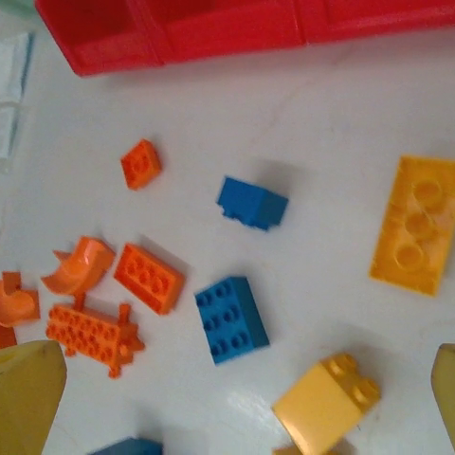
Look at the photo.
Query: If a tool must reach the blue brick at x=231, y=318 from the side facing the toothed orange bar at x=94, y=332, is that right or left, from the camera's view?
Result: Left.
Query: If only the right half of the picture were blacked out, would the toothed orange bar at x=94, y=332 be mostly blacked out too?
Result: No.
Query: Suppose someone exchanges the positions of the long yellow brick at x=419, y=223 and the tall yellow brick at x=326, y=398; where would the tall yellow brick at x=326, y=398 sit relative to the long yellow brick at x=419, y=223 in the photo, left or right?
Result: Right.
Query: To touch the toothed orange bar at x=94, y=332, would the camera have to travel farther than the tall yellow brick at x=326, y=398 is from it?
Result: Yes.
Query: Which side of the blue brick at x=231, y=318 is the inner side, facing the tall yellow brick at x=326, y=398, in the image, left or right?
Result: Right.
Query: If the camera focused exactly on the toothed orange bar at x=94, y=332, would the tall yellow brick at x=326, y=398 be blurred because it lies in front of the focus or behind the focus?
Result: In front of the focus.
